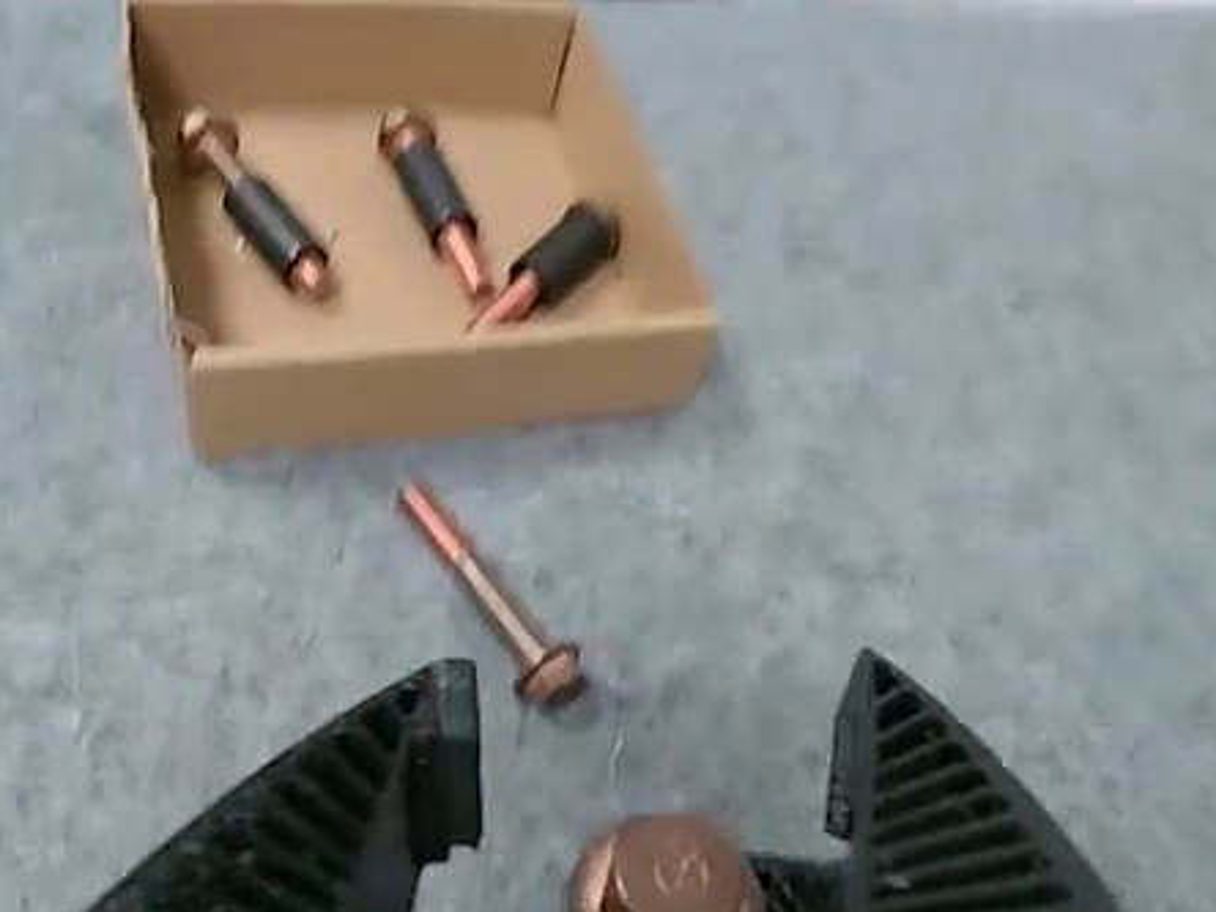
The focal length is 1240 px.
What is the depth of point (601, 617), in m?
0.357
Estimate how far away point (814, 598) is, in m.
0.373
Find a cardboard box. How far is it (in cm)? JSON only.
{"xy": [305, 64], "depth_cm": 40.8}
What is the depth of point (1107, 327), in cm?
45.5
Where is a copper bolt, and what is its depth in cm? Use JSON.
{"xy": [664, 888], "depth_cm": 13.7}
